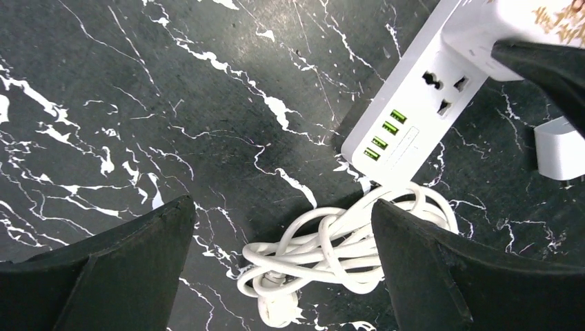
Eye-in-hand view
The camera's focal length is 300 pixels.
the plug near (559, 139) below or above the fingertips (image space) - above
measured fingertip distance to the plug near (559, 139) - 0.233 metres
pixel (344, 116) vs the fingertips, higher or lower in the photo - higher
